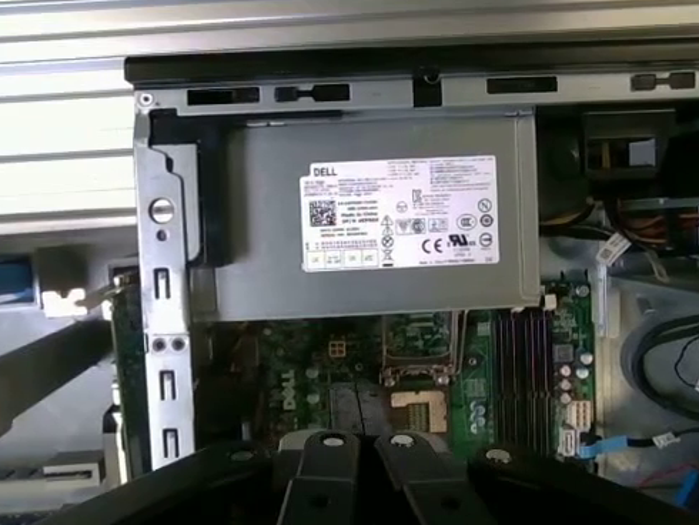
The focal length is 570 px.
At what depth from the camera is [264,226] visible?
0.22 meters

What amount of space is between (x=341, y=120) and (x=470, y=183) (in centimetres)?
5.6

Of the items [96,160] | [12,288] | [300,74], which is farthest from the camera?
[96,160]

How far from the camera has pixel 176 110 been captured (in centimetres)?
20.4

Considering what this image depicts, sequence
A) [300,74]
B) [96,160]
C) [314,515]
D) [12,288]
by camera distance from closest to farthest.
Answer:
[314,515]
[300,74]
[12,288]
[96,160]

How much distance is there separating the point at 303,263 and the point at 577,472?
133 mm

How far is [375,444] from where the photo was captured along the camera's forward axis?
12.4 centimetres

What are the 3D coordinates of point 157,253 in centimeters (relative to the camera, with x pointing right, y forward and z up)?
(-7.0, 20.3, 0.3)

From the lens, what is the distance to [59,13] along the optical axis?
35.5 cm

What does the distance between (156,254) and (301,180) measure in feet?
0.20

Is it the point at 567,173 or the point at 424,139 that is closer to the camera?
the point at 424,139

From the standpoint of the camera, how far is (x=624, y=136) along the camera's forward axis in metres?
0.23

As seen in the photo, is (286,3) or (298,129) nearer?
(298,129)

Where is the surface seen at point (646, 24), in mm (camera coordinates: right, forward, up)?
(197, 379, 158)

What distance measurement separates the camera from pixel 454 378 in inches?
14.79

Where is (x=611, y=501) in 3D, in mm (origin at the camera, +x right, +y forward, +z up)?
(45, 100, -41)

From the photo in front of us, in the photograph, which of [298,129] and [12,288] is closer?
[298,129]

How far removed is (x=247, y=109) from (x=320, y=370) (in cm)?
20.9

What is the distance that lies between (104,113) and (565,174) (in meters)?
0.31

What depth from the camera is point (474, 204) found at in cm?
22.6

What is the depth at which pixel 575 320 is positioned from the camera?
38.1 centimetres

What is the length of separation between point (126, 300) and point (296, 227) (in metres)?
0.14

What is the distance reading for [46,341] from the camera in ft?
1.00
